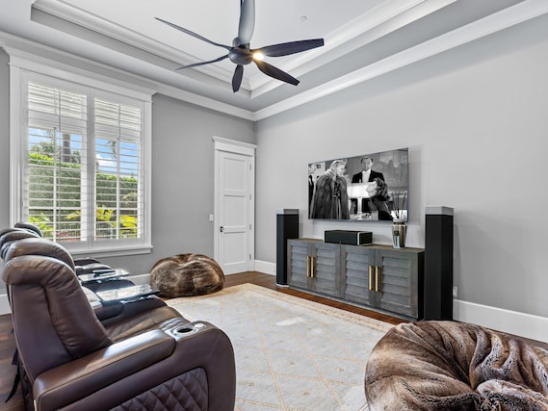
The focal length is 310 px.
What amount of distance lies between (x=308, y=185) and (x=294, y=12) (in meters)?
2.56

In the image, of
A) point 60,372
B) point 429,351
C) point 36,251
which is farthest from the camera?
point 429,351

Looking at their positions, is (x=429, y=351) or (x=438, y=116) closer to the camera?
(x=429, y=351)

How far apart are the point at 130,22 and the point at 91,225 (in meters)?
2.64

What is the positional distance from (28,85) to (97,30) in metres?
1.07

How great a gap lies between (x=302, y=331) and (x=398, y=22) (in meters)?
3.46

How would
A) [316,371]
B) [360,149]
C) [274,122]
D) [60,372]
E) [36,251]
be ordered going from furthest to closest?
[274,122] → [360,149] → [316,371] → [36,251] → [60,372]

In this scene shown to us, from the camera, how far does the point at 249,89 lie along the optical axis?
5.44 meters

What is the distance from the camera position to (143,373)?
1.27 m

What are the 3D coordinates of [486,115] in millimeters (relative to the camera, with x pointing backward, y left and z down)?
(-3336, -2314, -974)

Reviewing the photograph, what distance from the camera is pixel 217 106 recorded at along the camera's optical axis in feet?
18.4

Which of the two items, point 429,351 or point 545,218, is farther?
point 545,218

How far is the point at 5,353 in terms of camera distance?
2637 mm

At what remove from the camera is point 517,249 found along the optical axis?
122 inches

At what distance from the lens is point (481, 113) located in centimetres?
338

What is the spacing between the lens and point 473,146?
3434mm

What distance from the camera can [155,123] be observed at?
4.88m

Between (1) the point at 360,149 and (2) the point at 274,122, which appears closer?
(1) the point at 360,149

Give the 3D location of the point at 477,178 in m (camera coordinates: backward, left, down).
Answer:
(-3.40, -2.25, -0.30)

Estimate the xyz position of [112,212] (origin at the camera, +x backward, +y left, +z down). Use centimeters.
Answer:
(-440, 231, 10)

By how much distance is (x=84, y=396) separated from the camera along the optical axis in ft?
3.76

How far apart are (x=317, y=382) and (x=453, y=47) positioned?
383 cm

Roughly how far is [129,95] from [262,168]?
264 centimetres
